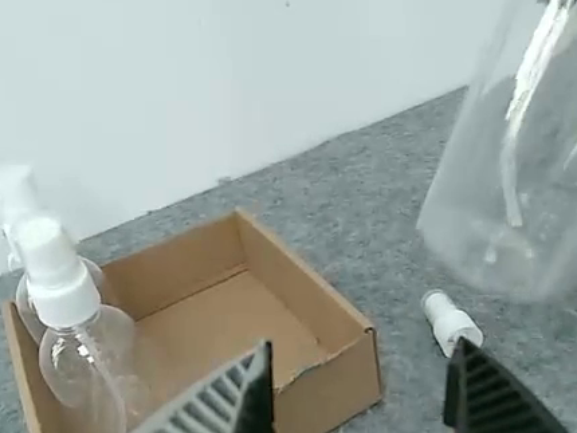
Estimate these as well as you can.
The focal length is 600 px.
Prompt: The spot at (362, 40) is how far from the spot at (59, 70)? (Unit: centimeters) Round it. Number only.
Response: 29

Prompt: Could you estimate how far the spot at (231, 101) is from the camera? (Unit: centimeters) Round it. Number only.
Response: 57

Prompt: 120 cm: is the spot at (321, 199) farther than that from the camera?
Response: nope

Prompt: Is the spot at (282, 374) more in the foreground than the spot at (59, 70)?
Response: yep

